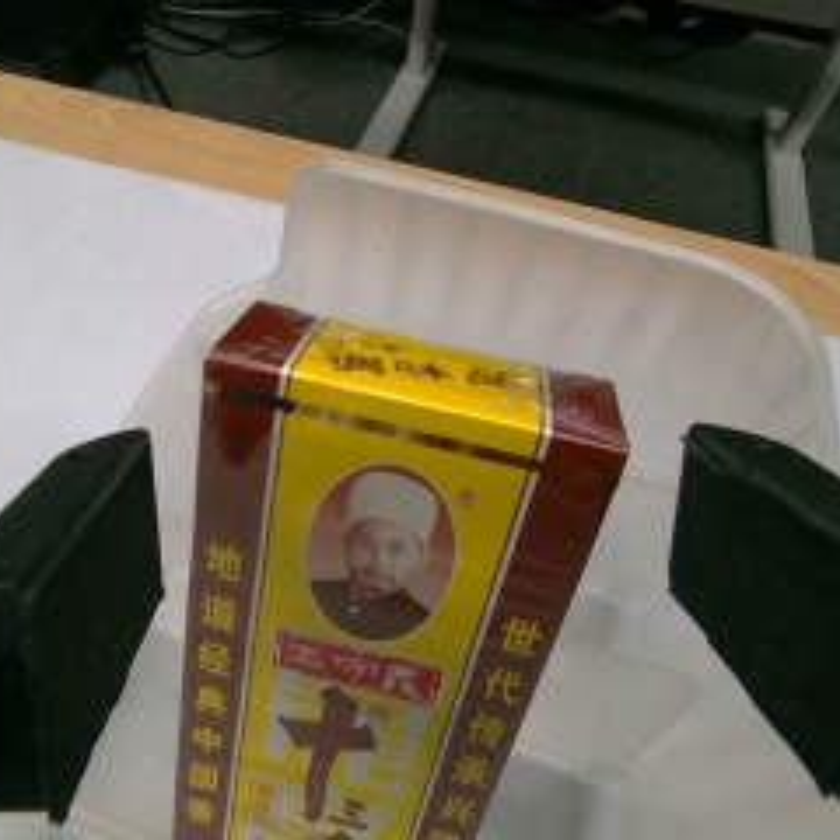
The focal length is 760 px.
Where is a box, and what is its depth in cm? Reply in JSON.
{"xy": [411, 463], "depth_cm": 10.8}
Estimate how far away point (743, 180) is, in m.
1.48
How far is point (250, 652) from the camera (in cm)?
13.0
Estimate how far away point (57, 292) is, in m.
0.28
